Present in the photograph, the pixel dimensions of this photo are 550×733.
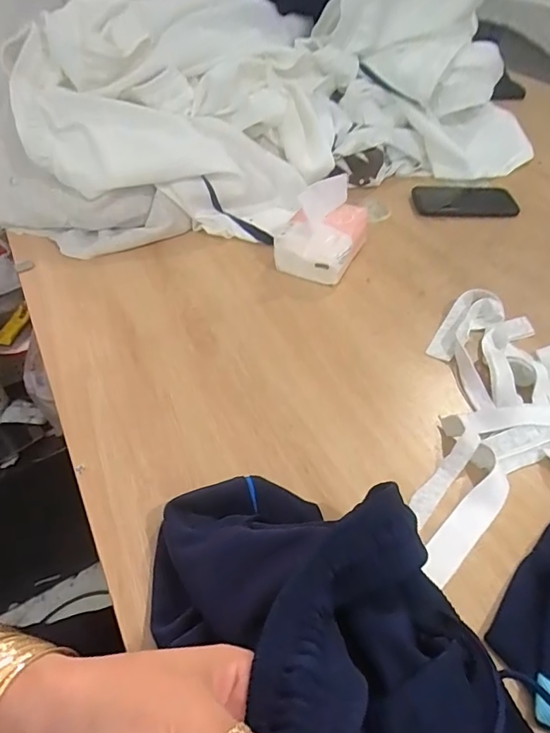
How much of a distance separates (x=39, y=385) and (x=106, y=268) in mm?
241

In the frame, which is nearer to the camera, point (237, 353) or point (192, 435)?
point (192, 435)

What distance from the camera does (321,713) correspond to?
0.174 metres

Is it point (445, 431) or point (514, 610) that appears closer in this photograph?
point (514, 610)

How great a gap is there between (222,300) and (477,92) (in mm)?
588

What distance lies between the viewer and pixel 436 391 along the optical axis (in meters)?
0.489

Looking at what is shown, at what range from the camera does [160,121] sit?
25.28 inches

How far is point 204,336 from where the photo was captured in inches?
21.69

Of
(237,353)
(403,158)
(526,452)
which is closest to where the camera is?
(526,452)

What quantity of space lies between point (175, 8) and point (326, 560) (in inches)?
29.71

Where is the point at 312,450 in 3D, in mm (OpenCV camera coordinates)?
(34, 76, 439)

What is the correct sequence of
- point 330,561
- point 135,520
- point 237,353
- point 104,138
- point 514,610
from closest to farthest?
1. point 330,561
2. point 514,610
3. point 135,520
4. point 237,353
5. point 104,138

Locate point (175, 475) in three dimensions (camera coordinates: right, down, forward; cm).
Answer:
(-8.9, 9.8, 43.2)

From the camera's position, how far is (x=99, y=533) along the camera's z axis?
387 mm

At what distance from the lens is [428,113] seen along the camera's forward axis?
0.792 metres

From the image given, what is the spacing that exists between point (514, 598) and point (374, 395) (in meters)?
0.207

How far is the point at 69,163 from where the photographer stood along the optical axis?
62.5cm

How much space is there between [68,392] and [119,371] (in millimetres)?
55

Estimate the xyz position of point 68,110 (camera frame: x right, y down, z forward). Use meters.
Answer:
(-0.265, -0.329, 0.619)

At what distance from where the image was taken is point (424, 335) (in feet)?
1.783

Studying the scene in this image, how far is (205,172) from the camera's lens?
0.641 meters

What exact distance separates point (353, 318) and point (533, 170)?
50.5cm
